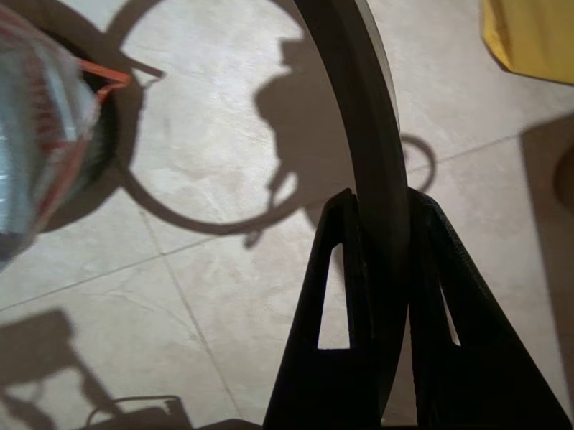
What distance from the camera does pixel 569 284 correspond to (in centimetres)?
61.6

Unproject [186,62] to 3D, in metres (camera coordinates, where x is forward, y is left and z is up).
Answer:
(0.552, 0.114, 0.176)

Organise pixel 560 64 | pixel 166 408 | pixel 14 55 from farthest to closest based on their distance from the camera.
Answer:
pixel 166 408 > pixel 560 64 > pixel 14 55

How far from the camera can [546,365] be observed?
2.143 ft

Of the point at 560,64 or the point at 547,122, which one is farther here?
the point at 547,122

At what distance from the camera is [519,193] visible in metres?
0.584

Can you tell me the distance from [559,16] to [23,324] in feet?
2.372

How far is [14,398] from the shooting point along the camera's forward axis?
678mm

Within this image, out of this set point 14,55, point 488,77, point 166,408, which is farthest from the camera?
point 166,408

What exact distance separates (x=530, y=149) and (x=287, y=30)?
0.340 metres

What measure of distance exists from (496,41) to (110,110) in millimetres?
459

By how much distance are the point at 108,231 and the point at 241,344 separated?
22.8 cm

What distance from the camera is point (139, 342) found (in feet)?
2.136

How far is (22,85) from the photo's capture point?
1.095 ft

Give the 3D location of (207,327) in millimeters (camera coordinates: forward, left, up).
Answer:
(644, 106, -153)

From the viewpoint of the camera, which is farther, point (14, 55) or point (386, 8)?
point (386, 8)

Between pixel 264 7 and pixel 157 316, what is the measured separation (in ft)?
1.357

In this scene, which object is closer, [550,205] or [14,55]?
[14,55]

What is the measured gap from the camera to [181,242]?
61.5cm

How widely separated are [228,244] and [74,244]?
19.2 centimetres

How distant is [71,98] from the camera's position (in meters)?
0.383

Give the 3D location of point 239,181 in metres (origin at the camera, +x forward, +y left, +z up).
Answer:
(0.592, 0.058, 0.042)

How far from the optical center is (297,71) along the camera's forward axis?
553 mm
